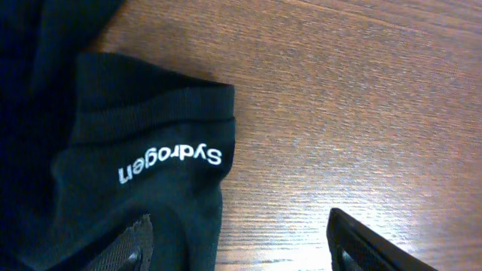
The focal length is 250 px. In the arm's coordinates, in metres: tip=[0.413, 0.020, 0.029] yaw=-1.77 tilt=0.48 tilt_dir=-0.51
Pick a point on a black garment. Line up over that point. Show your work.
Black garment: pixel (101, 112)
Where the gripper would land: (227, 196)
Offset right in the image ~ -0.056 m
Offset up in the image ~ 0.043 m
Image right, in the arm's axes = (cos(yaw), sin(yaw)) = (cos(-1.77), sin(-1.77)) = (-0.198, -0.980)
Image up, in the arm's axes = (-sin(yaw), cos(yaw)) = (0.980, -0.198)
Move = offset right * image right + offset up * image up = -0.056 * (-0.198, -0.980) + 0.043 * (0.980, -0.198) = (0.053, 0.046) m
Target = tip + move = (0.413, 0.020) + (0.053, 0.046) = (0.466, 0.066) m
Length of the move = sqrt(0.053**2 + 0.046**2) = 0.070 m
Lined up before moving (within 0.02 m)? 0.070 >= 0.02, so no
